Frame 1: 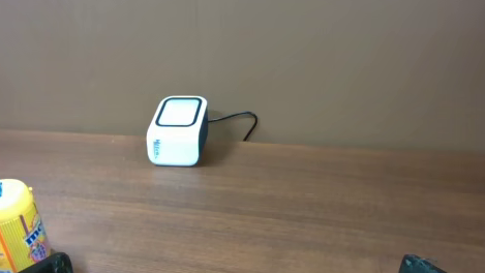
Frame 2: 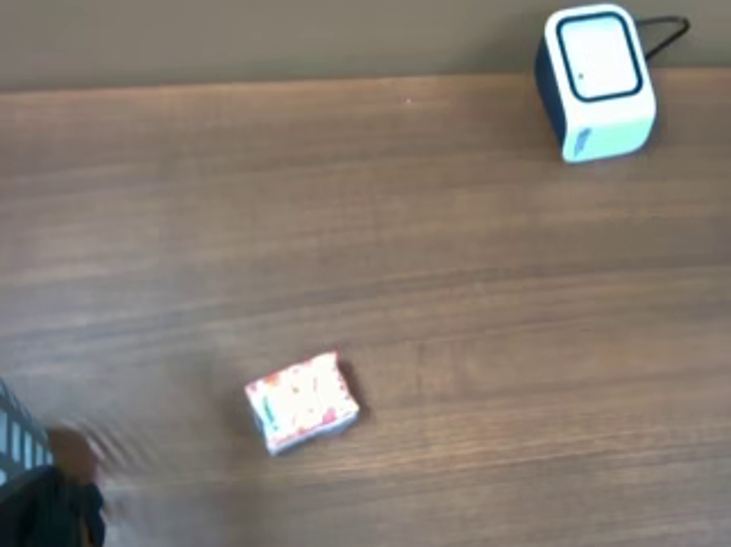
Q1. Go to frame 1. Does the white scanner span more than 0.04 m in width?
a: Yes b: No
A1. a

